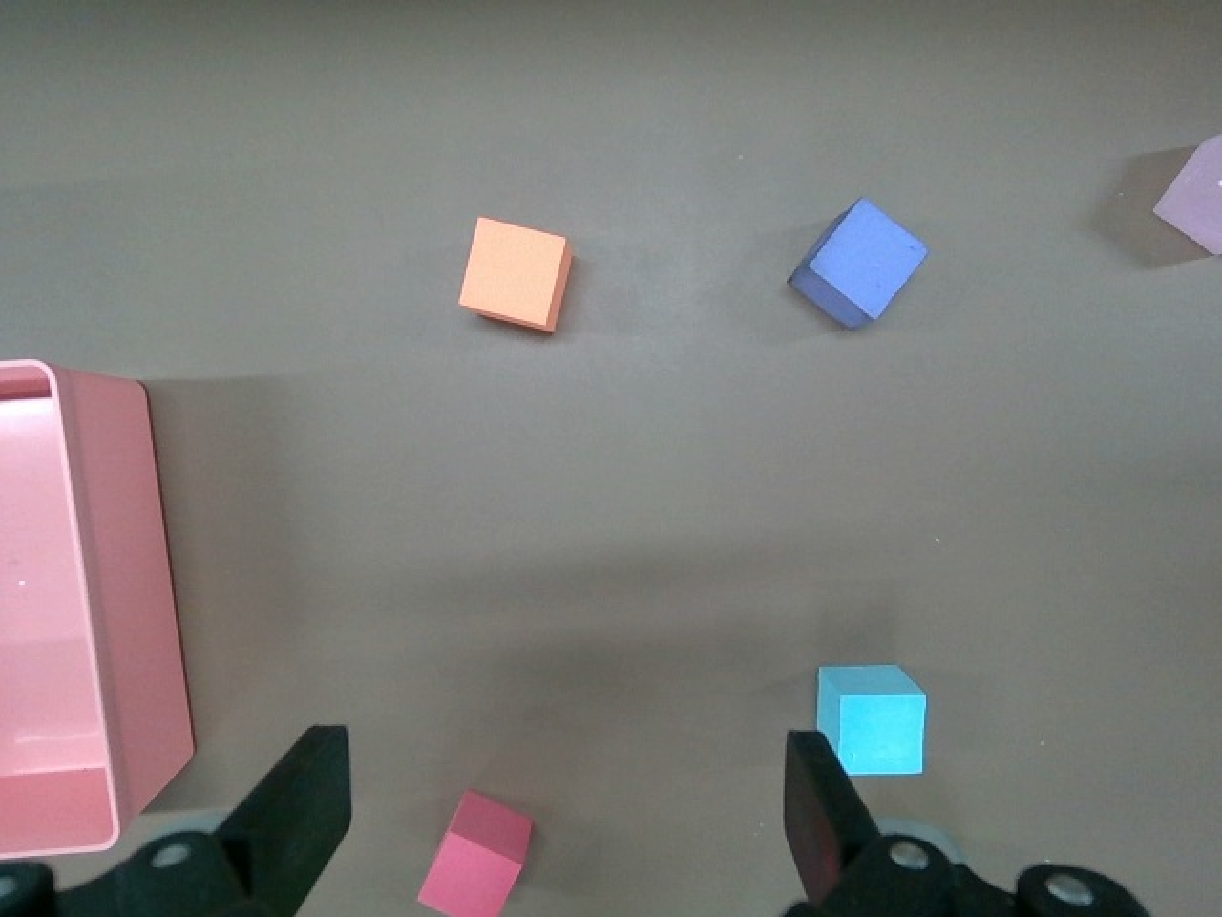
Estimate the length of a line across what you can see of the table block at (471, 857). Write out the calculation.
Real size ~ 5.9 cm
Endpoints: (441, 844), (516, 877)
Apparent size = sqrt((516 - 441)**2 + (877 - 844)**2) = 82 px
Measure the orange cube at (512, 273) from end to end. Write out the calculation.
Real size ~ 6.4 cm
Endpoints: (469, 263), (563, 286)
Apparent size = sqrt((563 - 469)**2 + (286 - 263)**2) = 97 px
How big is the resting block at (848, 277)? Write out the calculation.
Real size ~ 7.4 cm
Endpoints: (823, 310), (892, 222)
Apparent size = sqrt((892 - 823)**2 + (310 - 222)**2) = 112 px
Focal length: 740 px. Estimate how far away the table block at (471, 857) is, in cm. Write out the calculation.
Depth = focal length * real size / apparent size = 740 * 5.9 / 82 = 53.2 cm
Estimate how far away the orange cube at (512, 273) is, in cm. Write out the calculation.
Depth = focal length * real size / apparent size = 740 * 6.4 / 97 = 48.8 cm
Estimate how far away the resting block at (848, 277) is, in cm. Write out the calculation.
Depth = focal length * real size / apparent size = 740 * 7.4 / 112 = 48.9 cm
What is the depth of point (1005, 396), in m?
0.557
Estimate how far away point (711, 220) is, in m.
0.546
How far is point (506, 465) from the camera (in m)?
0.561
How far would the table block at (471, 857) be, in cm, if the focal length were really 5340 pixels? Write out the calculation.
Depth = focal length * real size / apparent size = 5340 * 5.9 / 82 = 384.2 cm
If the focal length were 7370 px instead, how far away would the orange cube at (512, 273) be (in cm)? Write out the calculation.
Depth = focal length * real size / apparent size = 7370 * 6.4 / 97 = 486.3 cm
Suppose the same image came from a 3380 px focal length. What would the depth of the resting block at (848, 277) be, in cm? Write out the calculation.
Depth = focal length * real size / apparent size = 3380 * 7.4 / 112 = 223.3 cm
